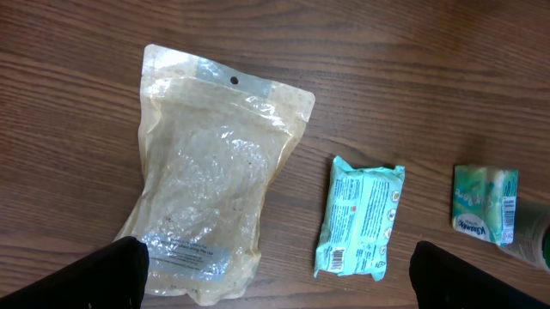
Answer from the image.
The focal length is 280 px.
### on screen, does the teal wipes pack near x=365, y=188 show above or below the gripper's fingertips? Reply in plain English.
In the picture, the teal wipes pack near x=365, y=188 is above the gripper's fingertips.

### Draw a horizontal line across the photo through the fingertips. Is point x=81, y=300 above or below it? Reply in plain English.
Point x=81, y=300 appears below the fingertips in the photo.

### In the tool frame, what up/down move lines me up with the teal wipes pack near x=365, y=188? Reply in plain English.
The TCP, moving up or down in the gripper frame to center on the teal wipes pack near x=365, y=188, needs to go 8 cm down.

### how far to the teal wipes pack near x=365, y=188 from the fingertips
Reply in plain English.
Right now, the teal wipes pack near x=365, y=188 is 20 cm from the gripper tips.

